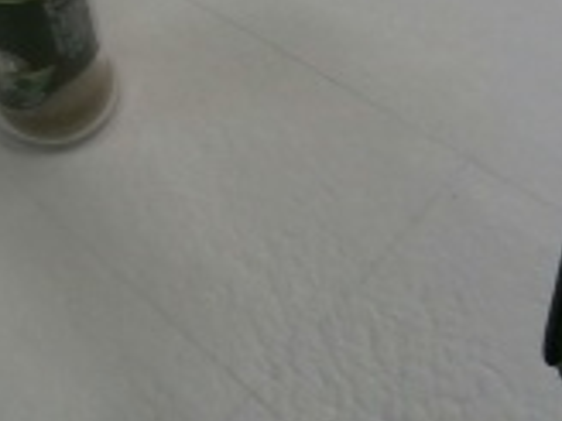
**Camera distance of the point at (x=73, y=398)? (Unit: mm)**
183 millimetres

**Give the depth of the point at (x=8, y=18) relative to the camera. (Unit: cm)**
17.5 centimetres

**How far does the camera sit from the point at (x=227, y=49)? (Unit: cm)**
24.8 centimetres

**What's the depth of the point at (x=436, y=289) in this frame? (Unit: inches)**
8.0 inches

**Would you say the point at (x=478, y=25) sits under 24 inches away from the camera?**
yep

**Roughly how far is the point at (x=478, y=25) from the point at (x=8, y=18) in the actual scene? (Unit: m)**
0.151 metres

